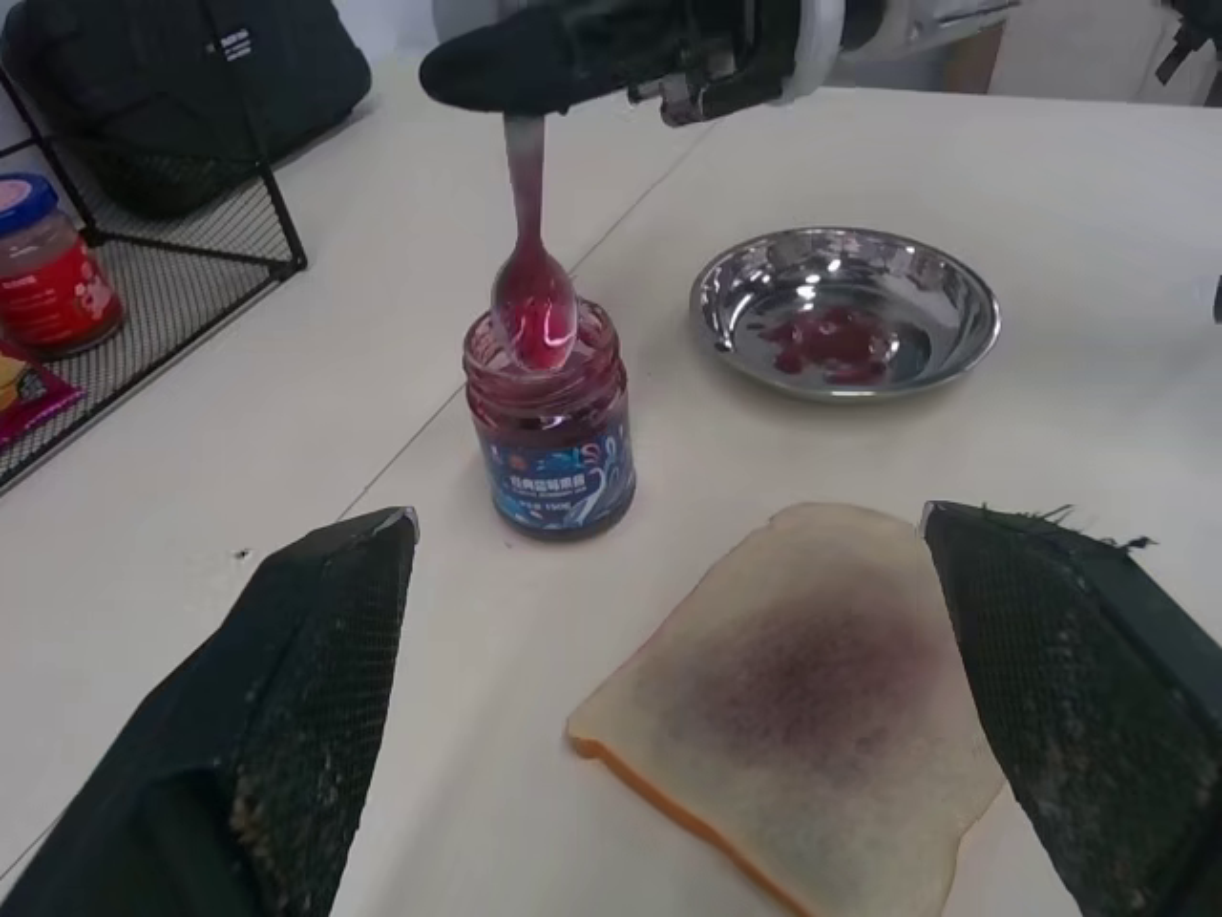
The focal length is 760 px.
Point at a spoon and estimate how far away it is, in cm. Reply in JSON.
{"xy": [529, 268], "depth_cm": 23.2}
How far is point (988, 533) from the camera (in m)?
0.087
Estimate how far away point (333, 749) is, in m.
0.070
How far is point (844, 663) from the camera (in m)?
0.236
